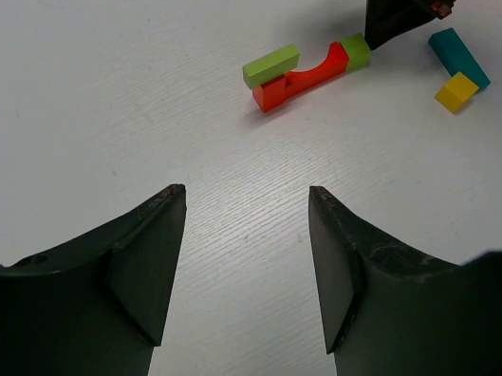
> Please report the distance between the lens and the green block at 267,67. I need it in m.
0.320 m
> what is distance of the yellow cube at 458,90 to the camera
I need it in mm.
363 mm
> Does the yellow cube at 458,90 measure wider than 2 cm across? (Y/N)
Y
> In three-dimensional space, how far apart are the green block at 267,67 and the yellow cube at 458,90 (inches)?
7.6 in
